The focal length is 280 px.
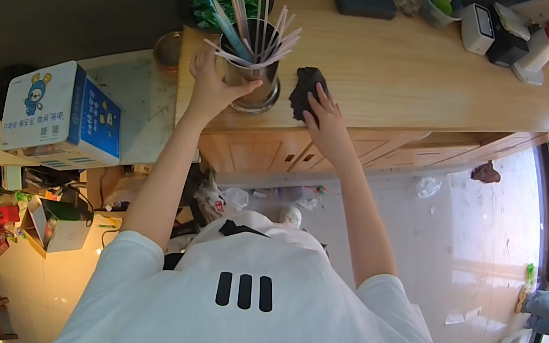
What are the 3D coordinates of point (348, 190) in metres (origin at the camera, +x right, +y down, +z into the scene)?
(0.121, 0.033, 0.454)

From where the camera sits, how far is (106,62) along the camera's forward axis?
2.682ft

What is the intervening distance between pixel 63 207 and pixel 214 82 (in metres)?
1.51

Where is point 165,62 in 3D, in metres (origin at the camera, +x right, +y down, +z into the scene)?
(-0.335, -0.336, 0.777)

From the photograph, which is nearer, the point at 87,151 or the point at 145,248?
the point at 145,248

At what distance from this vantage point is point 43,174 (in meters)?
1.23

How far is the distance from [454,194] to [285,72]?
179.6 centimetres

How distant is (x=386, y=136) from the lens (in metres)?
0.67

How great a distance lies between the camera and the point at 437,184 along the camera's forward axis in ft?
5.48

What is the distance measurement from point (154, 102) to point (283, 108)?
0.48 metres

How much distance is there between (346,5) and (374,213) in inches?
19.96

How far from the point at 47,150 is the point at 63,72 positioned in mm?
994

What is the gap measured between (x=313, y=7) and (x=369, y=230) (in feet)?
1.77

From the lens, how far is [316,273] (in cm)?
33.1

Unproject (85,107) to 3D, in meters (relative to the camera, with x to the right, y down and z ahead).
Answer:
(-0.463, -0.147, 0.563)

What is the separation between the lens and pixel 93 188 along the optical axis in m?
1.20

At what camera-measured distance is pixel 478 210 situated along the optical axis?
5.809 ft

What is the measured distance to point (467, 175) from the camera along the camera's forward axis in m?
1.79

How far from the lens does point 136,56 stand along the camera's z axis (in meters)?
0.84
